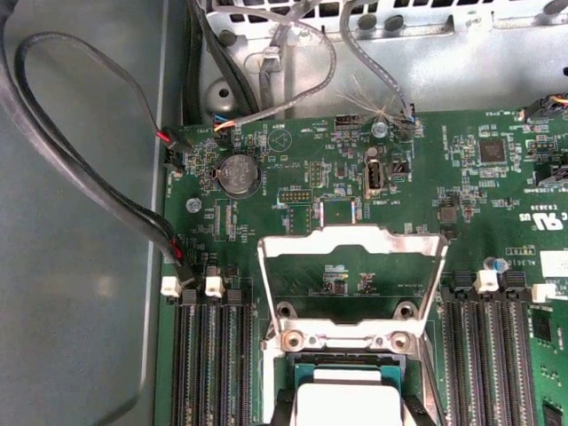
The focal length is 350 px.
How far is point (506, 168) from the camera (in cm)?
16.3
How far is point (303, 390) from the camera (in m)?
0.146
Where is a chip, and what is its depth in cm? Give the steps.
Location: (492, 148)
Edge pixels: (479, 151), (504, 151)
Span in the image = 504 - 479 = 25 px
Real span ≈ 1.1 cm
Depth = focal length · real span / span in the image = 350 · 1.1 / 25 = 15.4 cm
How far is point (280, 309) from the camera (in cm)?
16.4
